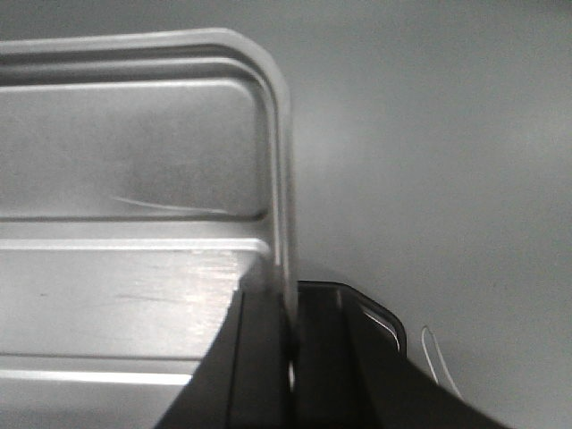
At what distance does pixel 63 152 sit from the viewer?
0.150 meters

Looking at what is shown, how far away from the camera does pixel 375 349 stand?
0.288 feet

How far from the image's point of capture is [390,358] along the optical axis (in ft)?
0.274

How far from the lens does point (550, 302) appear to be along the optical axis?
103.1 centimetres

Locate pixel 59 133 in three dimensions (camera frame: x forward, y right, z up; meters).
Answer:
(0.148, -0.075, 0.022)

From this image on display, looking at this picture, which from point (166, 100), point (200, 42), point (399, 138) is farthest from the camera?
point (399, 138)

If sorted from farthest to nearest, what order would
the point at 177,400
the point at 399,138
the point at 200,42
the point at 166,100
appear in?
the point at 399,138 > the point at 166,100 > the point at 200,42 > the point at 177,400

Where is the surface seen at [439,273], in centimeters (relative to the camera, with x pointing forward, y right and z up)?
(103.3, 35.7, -17.0)

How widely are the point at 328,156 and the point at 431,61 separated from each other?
0.298m

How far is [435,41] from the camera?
36.90 inches

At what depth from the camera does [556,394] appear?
40.82 inches

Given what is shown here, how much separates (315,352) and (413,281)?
3.294ft

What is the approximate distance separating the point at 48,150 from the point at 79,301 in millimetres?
53

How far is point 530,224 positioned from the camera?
103.4cm

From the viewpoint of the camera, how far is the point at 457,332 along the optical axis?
3.396 feet

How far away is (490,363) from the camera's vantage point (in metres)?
1.033

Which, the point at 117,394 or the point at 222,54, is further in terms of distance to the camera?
the point at 117,394

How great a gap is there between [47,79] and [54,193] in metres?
0.038

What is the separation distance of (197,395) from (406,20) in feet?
3.261

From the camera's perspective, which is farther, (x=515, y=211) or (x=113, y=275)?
(x=515, y=211)

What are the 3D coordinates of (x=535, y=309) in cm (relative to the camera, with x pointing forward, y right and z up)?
(103.3, 57.9, -25.5)

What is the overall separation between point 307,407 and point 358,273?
0.994m

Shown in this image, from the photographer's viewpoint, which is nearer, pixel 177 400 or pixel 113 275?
pixel 177 400
